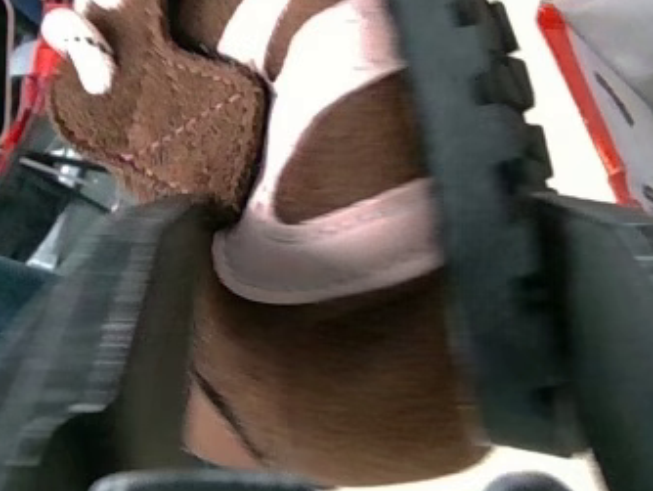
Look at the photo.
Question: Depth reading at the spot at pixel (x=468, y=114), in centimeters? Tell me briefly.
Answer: Looks like 9.2 centimetres.

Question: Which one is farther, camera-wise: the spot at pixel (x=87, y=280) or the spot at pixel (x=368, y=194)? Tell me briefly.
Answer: The spot at pixel (x=368, y=194) is more distant.

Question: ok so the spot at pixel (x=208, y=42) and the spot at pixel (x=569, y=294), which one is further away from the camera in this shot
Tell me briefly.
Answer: That would be the spot at pixel (x=208, y=42).

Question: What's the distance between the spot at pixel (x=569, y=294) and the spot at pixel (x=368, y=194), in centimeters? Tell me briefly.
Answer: Straight line: 2.8 centimetres.

